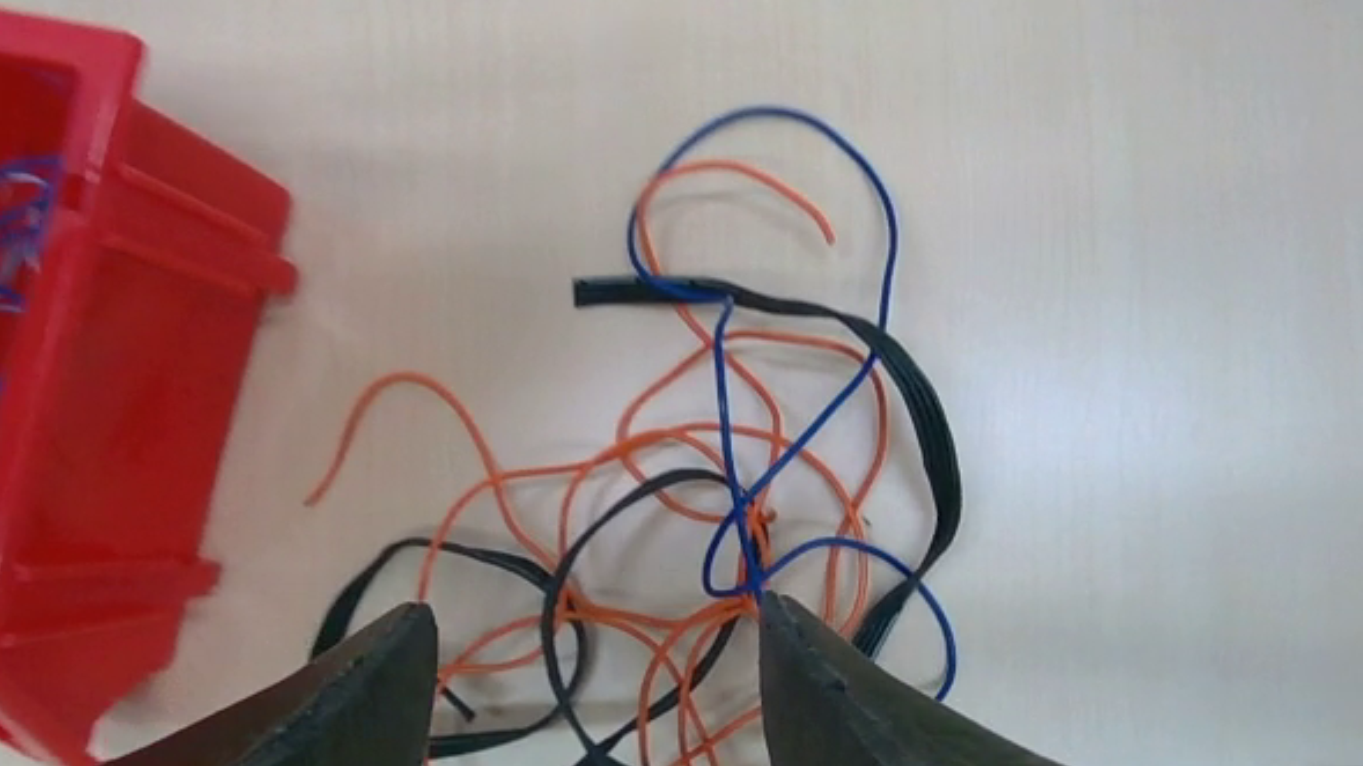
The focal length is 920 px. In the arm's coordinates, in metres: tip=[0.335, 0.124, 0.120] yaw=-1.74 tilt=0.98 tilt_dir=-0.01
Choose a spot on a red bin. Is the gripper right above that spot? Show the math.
Red bin: at (38, 579)
Going straight down, the gripper lands at: (685, 608)
Error right in the picture ≈ -0.131 m
Error up in the picture ≈ 0.008 m
Picture right, in the arm's axes = (cos(yaw), sin(yaw)) = (cos(-1.74), sin(-1.74)) = (-0.168, -0.986)
Picture up, in the arm's axes = (-sin(yaw), cos(yaw)) = (0.986, -0.168)
Move = error right × picture right + error up × picture up = -0.131 × (-0.168, -0.986) + 0.008 × (0.986, -0.168) = (0.030, 0.128) m
Goal = tip + move = (0.335, 0.124) + (0.030, 0.128) = (0.365, 0.252) m
Length of the move = √(0.030² + 0.128²) = 0.131 m
Lined up (within 0.02 m)? 0.131 ≥ 0.02, so no
